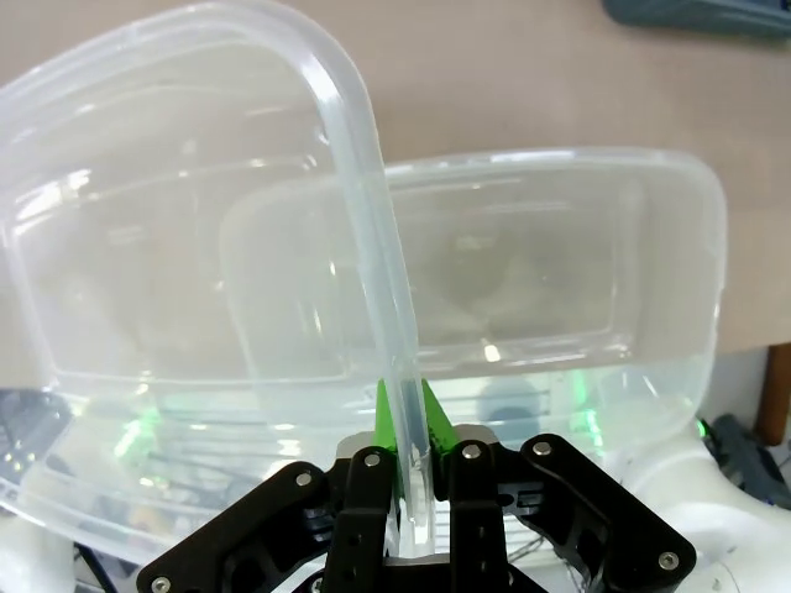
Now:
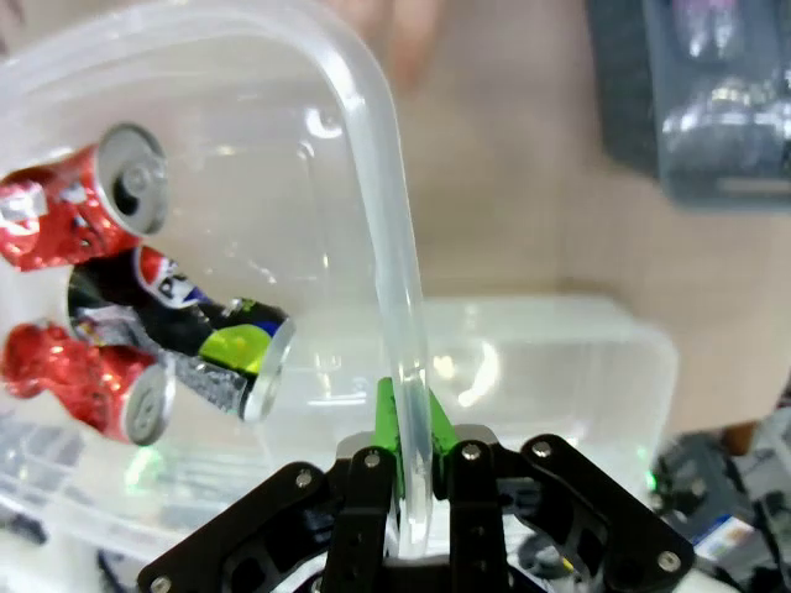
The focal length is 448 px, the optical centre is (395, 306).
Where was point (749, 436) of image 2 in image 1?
[785, 420]
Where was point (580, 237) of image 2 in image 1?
[596, 106]
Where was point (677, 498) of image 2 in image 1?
hidden
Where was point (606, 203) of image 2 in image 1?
[618, 70]
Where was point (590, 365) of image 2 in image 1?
[626, 259]
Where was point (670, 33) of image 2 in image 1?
out of view
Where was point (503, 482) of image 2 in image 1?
on the gripper
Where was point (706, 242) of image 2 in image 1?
[728, 117]
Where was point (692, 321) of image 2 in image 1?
[730, 208]
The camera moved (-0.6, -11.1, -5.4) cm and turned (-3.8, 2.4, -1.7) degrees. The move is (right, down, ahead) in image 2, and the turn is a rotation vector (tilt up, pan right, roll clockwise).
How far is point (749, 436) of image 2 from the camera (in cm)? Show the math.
Match in image 1: (785, 420)
Lens distortion: too large to triangulate
Depth ≈ 134.8 cm
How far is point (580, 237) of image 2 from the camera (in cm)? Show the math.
Match in image 1: (596, 106)
Lens distortion: too large to triangulate
Depth ≈ 34.4 cm
